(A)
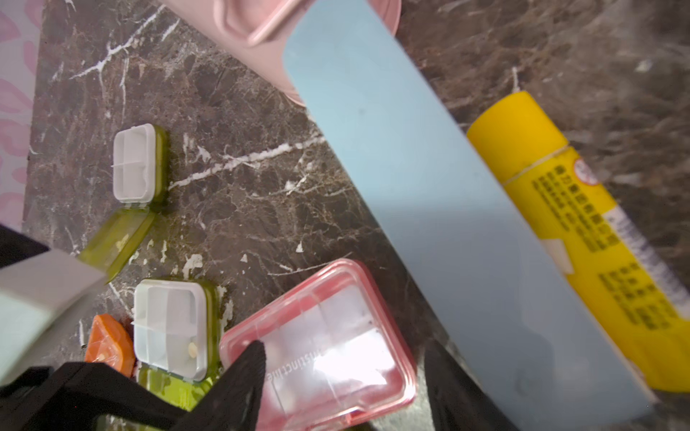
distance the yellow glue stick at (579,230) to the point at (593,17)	8.7 cm
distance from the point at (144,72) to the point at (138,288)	20.7 cm
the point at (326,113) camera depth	7.9 cm
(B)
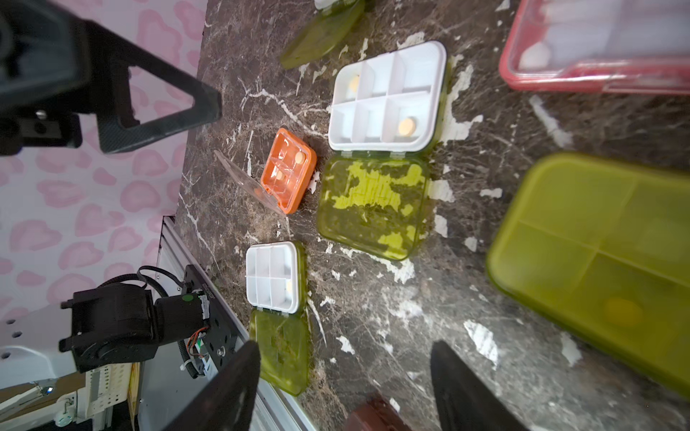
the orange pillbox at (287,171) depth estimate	25.7 cm
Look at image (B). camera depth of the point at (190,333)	35.9 cm
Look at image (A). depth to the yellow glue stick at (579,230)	7.5 cm
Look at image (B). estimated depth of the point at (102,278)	54.4 cm
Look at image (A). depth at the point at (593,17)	9.8 cm
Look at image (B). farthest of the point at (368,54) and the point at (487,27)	the point at (368,54)
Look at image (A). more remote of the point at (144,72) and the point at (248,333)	the point at (144,72)
